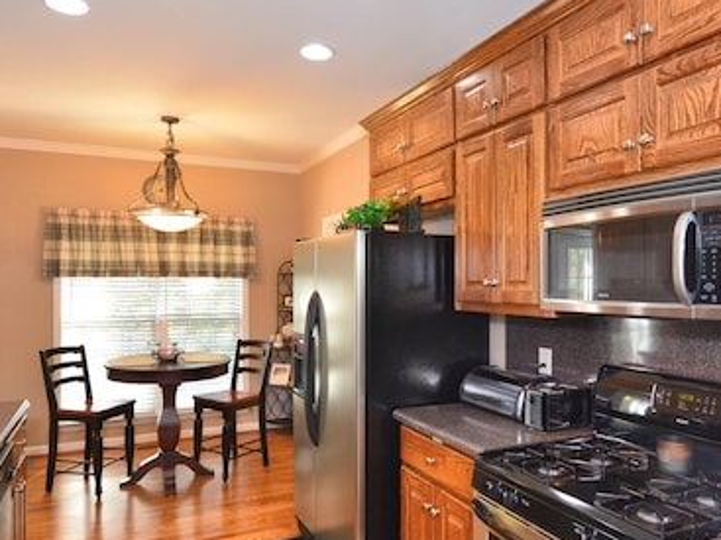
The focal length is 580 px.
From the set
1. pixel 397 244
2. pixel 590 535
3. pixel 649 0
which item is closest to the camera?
pixel 590 535

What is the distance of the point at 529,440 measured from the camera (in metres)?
2.15

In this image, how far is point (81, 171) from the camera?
4.88 meters

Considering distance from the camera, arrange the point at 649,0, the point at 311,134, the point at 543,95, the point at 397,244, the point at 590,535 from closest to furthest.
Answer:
1. the point at 590,535
2. the point at 649,0
3. the point at 543,95
4. the point at 397,244
5. the point at 311,134

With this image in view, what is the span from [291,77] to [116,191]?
255 cm

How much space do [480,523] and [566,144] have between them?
1.39 meters

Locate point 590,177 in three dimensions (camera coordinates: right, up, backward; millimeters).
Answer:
(804, 322, -2057)

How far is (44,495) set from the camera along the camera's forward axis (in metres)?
3.83

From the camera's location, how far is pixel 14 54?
9.31 feet

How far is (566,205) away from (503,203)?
0.38 m

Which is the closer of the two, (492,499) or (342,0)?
(492,499)

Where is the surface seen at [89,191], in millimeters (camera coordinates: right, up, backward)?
(-2336, 674, -4907)

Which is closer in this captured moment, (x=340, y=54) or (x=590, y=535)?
(x=590, y=535)

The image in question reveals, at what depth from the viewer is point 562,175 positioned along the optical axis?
218cm

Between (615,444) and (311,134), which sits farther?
(311,134)

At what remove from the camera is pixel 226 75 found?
3157 millimetres

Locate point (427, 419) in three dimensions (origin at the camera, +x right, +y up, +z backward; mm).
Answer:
(286, -643, -2482)

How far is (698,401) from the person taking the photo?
188cm

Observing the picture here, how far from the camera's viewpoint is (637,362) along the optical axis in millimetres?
2212

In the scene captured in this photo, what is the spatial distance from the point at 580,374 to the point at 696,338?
1.87ft

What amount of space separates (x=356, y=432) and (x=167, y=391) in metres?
2.03

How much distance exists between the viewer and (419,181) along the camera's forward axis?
10.2ft

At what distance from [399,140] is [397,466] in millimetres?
1772
